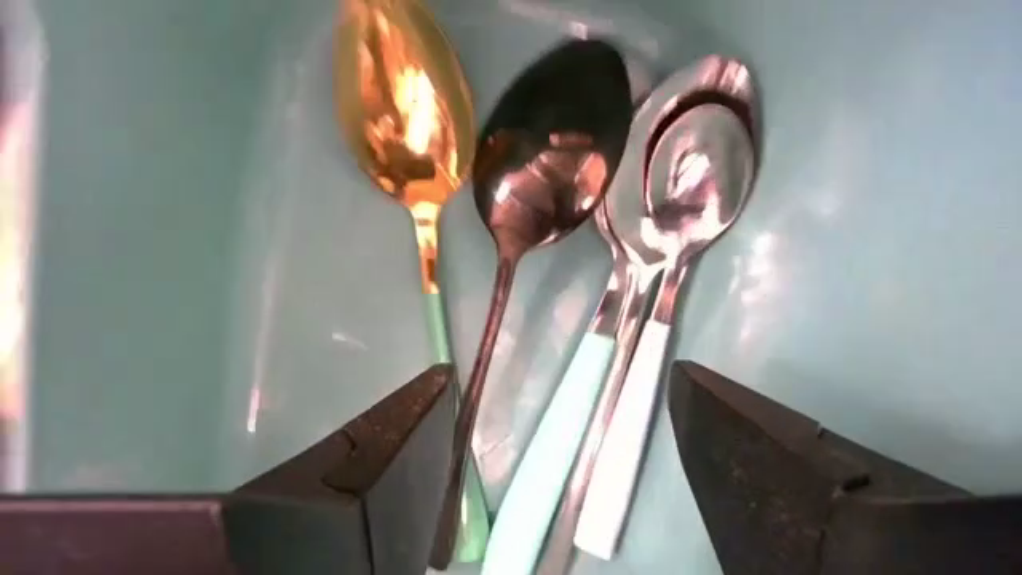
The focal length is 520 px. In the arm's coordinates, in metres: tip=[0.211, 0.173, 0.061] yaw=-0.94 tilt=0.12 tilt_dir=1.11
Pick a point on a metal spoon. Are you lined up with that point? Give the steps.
Metal spoon: pixel (700, 162)
Going straight down, the gripper lands at: (557, 298)
Gap right in the image ≈ 0.042 m
Gap up in the image ≈ 0.046 m
Image right, in the arm's axes = (cos(yaw), sin(yaw)) = (cos(-0.94), sin(-0.94)) = (0.590, -0.808)
Image up, in the arm's axes = (-sin(yaw), cos(yaw)) = (0.808, 0.590)
Move = gap right × image right + gap up × image up = 0.042 × (0.590, -0.808) + 0.046 × (0.808, 0.590) = (0.062, -0.007) m
New position = tip + move = (0.211, 0.173) + (0.062, -0.007) = (0.273, 0.166) m
Length of the move = √(0.062² + (-0.007)²) = 0.062 m
Lined up (within 0.02 m)? 0.062 ≥ 0.02, so no
